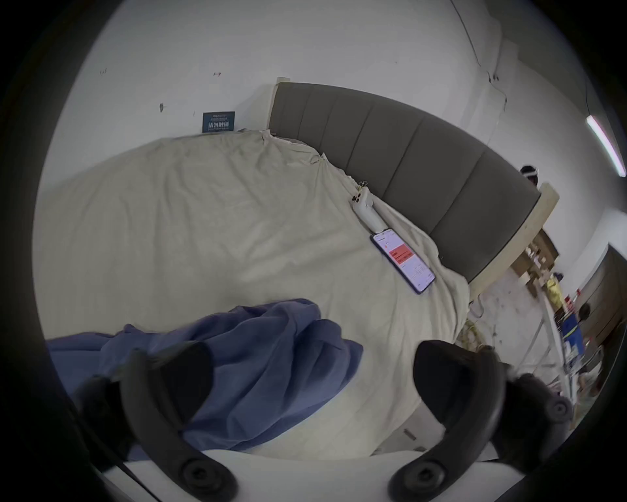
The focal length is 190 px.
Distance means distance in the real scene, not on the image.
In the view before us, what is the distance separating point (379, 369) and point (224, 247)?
0.290 m

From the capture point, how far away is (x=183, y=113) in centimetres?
58.2

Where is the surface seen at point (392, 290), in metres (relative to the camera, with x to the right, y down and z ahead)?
(0.141, 0.070, 0.310)

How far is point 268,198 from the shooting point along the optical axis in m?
0.384

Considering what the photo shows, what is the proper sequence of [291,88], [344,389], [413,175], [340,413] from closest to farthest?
[340,413] → [344,389] → [413,175] → [291,88]

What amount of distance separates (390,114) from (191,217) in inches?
20.70

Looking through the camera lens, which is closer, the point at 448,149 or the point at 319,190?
the point at 448,149

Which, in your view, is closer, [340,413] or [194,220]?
[340,413]

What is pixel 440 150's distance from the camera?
0.313 meters

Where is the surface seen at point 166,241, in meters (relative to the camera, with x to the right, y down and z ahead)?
(-0.245, -0.018, 0.244)

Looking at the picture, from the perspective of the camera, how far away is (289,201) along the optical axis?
396 millimetres

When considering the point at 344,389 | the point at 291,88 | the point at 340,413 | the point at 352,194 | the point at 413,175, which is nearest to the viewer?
the point at 340,413

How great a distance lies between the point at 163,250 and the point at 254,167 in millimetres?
340

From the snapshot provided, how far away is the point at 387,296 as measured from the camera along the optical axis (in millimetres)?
297

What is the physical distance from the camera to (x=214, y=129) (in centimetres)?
74.7

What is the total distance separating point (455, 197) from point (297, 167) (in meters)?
0.442

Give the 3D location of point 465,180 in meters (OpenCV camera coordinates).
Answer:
(0.325, -0.154, 0.292)

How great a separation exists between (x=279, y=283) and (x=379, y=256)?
8.32 inches

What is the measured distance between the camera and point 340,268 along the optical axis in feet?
1.015

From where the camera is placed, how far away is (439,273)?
35.3 cm

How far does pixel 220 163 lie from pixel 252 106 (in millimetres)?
637

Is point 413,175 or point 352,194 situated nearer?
point 413,175

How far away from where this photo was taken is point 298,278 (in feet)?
0.898
